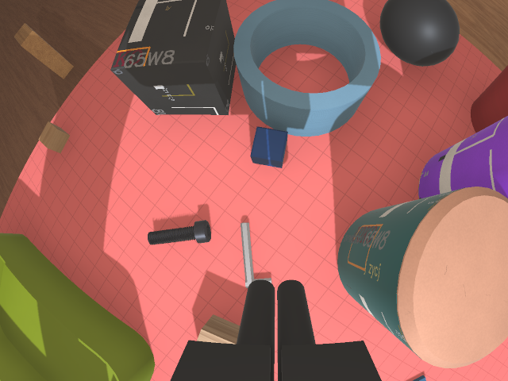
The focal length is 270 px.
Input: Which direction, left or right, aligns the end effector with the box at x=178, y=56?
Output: left
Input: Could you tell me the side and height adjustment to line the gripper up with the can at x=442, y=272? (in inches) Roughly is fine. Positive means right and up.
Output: (+2, +1)
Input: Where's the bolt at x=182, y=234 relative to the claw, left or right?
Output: left
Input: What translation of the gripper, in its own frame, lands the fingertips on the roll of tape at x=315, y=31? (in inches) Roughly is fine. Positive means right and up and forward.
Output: (+1, +6, +4)
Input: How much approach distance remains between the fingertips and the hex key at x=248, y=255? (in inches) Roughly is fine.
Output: 3
